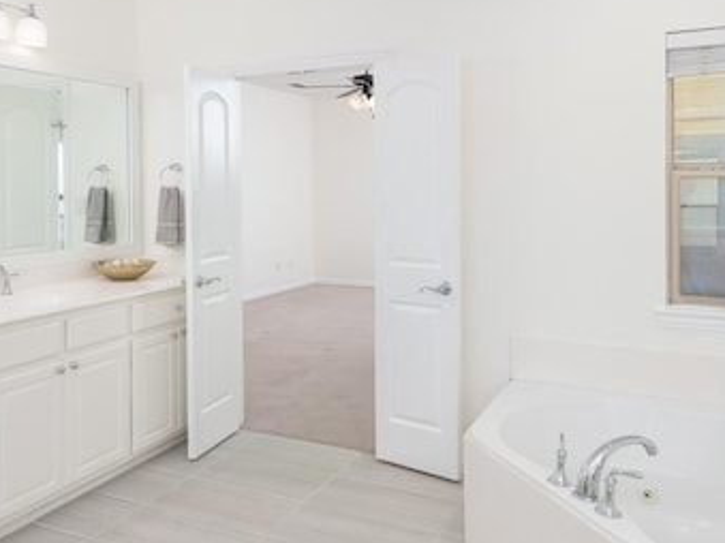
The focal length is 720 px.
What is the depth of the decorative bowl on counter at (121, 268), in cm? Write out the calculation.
Edge pixels: (93, 267), (155, 265)
Real span ≈ 33.8 cm
Span in pixels = √((155 − 93)² + (267 − 265)²) = 62 px
Depth = focal length × real span / span in pixels = 720 × 33.8 / 62 = 392.5 cm
